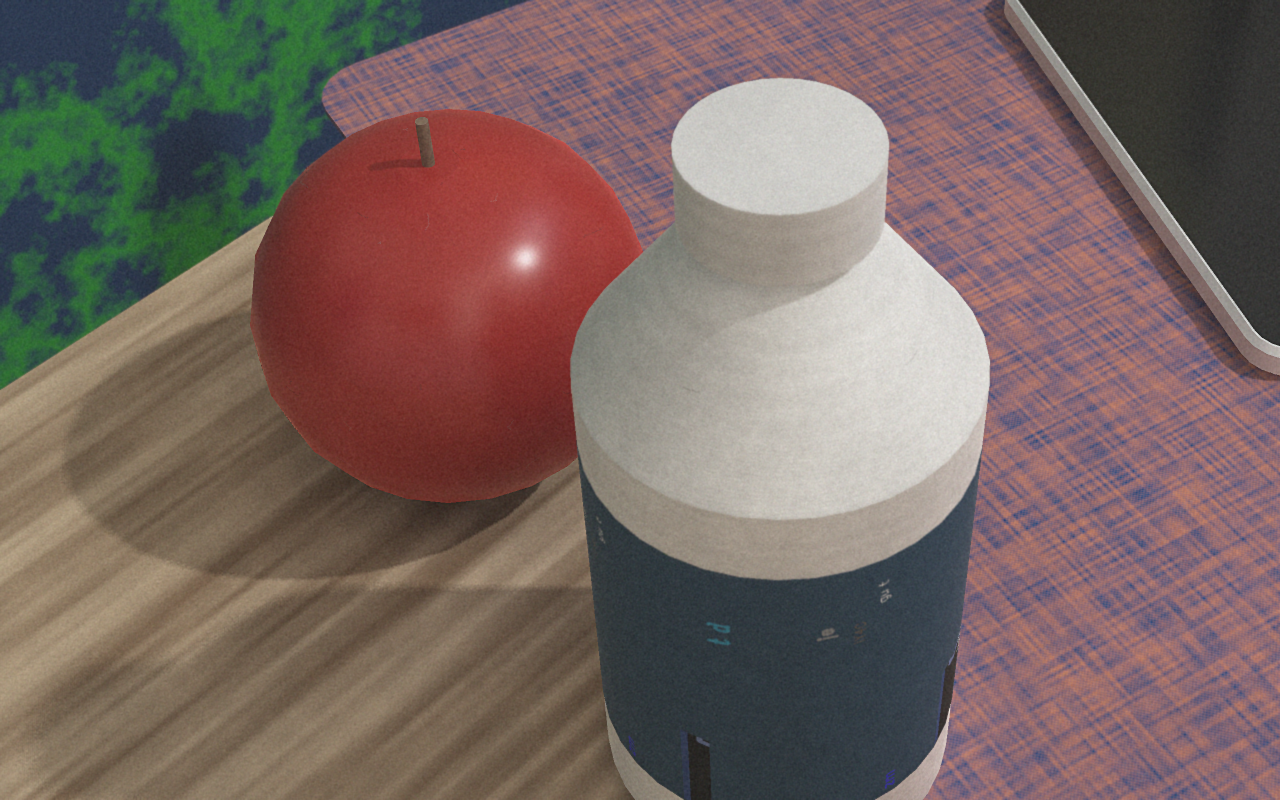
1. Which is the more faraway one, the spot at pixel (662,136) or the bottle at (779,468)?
the spot at pixel (662,136)
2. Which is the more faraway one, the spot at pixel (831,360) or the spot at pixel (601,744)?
the spot at pixel (601,744)
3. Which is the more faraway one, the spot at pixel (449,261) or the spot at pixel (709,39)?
the spot at pixel (709,39)
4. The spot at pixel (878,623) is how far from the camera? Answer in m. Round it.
0.29 metres
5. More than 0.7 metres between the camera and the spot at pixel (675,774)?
no
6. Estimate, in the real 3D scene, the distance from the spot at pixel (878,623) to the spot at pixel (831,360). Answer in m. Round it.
0.05 metres
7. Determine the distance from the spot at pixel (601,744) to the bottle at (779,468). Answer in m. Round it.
0.11 metres
